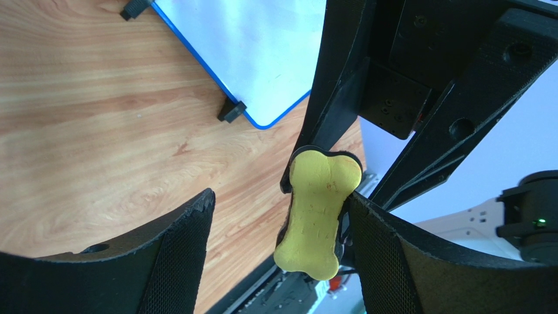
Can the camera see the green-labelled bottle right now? No.
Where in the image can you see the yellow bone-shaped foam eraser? (318,216)
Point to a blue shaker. No blue shaker visible.
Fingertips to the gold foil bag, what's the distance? Can't see any gold foil bag.
